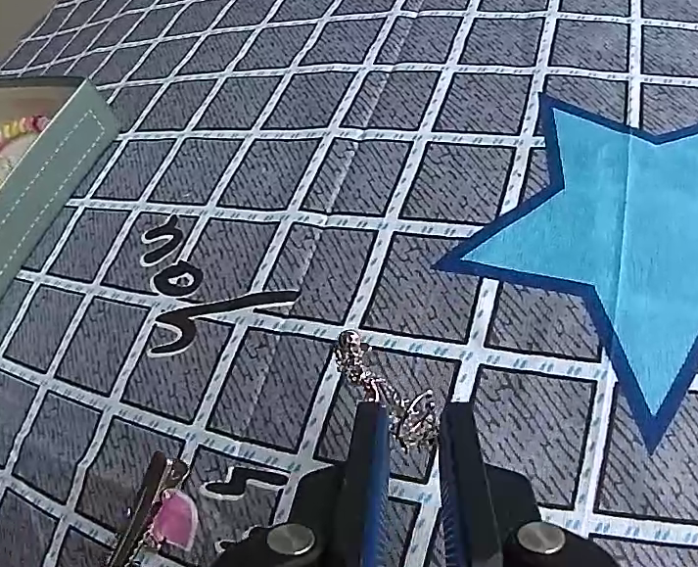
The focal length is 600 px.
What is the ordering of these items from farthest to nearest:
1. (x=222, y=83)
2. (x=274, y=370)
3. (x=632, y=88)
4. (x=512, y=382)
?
(x=222, y=83) → (x=632, y=88) → (x=274, y=370) → (x=512, y=382)

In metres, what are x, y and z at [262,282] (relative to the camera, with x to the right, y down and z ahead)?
(-0.030, 0.000, 0.207)

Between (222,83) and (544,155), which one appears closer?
(544,155)

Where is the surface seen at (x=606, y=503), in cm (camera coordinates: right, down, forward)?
(6.4, 5.7, 13.6)

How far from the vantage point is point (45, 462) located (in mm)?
194

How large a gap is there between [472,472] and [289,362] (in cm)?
10.0

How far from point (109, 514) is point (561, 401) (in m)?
0.145

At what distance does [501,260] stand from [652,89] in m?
0.101

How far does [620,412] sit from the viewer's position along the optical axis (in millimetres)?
147

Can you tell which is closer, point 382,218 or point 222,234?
point 382,218

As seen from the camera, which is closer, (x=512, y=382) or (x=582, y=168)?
(x=512, y=382)

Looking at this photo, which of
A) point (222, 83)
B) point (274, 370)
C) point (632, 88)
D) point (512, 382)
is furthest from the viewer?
point (222, 83)

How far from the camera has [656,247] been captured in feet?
0.557

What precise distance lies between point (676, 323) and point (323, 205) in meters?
0.128

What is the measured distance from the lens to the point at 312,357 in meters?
0.185

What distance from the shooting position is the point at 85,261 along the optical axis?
0.805 ft

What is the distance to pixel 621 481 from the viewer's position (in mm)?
137

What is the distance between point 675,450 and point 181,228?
0.637 feet

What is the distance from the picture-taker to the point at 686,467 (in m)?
0.133

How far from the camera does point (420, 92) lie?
9.43 inches

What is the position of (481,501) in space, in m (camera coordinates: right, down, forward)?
(0.020, 0.034, 0.088)

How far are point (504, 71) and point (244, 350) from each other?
0.498ft

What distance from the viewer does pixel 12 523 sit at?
185 millimetres
